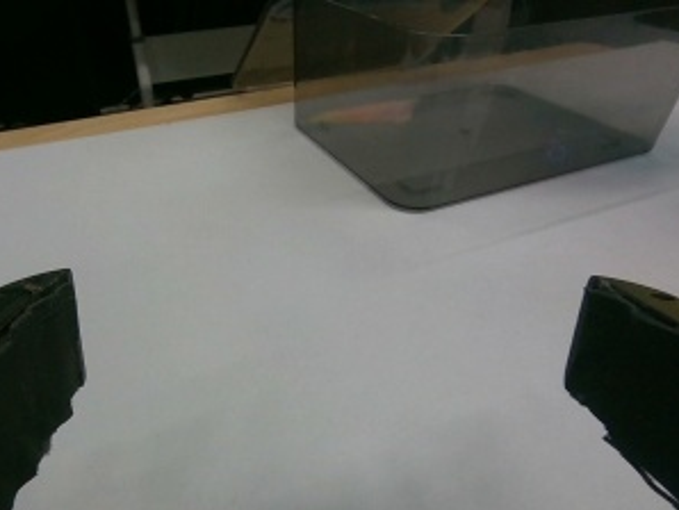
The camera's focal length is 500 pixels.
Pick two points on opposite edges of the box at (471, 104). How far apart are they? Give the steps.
Physical size: about 25.4 cm
Edge pixels: (297, 104), (673, 104)
Apparent size = 673 - 297 = 376 px
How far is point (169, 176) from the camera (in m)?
0.336
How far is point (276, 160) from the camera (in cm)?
35.2
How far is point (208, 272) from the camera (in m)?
0.255
